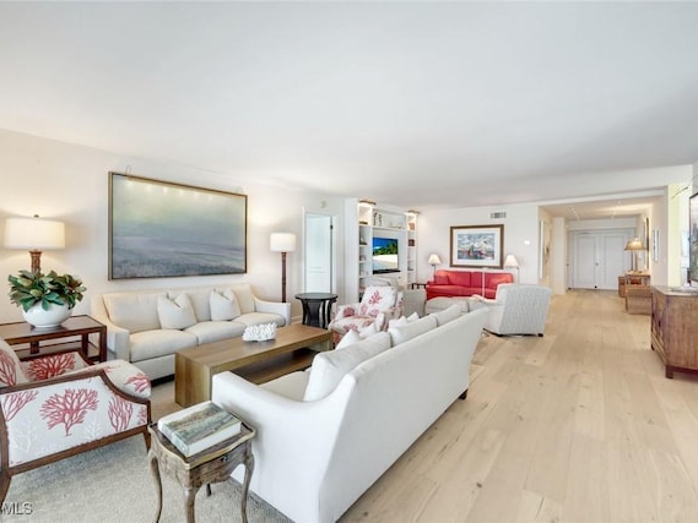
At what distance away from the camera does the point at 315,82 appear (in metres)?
2.04

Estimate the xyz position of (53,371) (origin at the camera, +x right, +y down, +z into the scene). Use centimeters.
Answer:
(-214, 80, 227)

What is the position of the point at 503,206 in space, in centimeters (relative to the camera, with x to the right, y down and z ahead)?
(351, -126, 746)

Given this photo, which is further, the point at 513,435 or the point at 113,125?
the point at 113,125

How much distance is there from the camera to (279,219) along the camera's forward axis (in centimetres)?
520

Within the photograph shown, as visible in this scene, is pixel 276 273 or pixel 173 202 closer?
pixel 173 202

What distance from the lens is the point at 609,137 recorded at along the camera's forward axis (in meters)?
3.09

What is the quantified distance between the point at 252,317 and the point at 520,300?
3753mm

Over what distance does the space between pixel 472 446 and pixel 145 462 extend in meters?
2.07

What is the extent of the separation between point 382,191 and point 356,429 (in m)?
4.78

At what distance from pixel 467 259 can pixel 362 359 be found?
6933 mm

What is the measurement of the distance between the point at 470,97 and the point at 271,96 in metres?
1.37

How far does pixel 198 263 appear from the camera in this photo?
13.6ft

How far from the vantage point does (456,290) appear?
6.91 metres

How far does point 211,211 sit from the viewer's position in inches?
168

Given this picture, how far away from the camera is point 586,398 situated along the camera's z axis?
9.37 feet

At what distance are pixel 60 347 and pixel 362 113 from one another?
337 cm

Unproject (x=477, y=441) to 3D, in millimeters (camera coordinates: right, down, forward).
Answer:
(857, 1207, 2184)

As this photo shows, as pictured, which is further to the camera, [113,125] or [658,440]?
[113,125]

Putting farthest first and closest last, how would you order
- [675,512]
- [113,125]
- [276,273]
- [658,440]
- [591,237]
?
[591,237] → [276,273] → [113,125] → [658,440] → [675,512]

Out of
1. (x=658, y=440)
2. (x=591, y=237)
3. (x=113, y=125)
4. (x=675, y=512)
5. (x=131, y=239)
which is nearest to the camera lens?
(x=675, y=512)

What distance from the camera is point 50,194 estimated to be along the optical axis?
3.03 meters

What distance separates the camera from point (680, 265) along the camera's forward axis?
17.2ft
